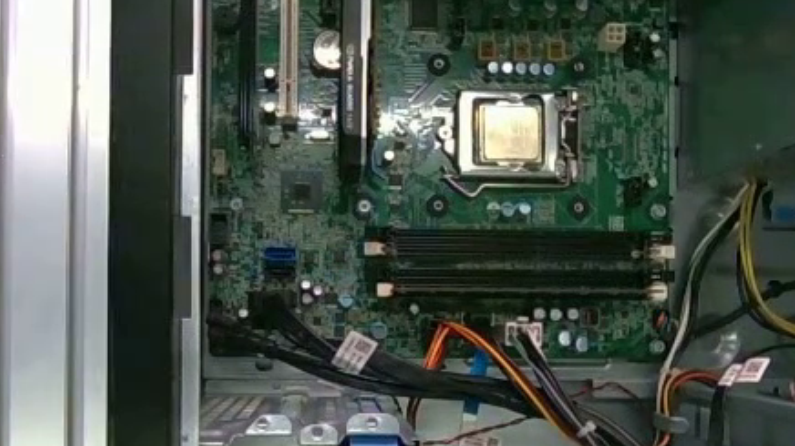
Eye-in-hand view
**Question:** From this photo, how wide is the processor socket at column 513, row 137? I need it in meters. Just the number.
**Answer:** 0.06

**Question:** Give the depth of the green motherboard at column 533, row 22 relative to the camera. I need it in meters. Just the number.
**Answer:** 0.38

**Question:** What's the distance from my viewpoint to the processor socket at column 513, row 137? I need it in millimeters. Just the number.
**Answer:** 380

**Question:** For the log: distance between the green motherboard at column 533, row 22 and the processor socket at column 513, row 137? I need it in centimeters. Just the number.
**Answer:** 6

